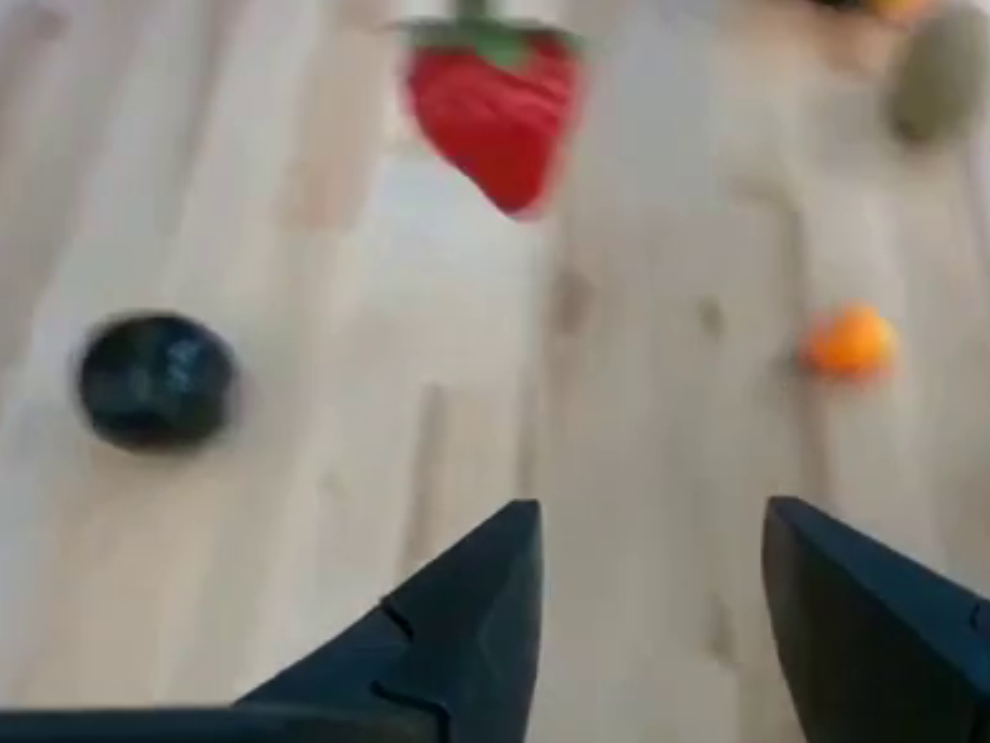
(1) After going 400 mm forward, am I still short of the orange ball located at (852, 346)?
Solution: no
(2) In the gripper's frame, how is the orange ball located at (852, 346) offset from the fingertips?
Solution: 0.10 m to the right, 0.05 m down, 0.24 m forward
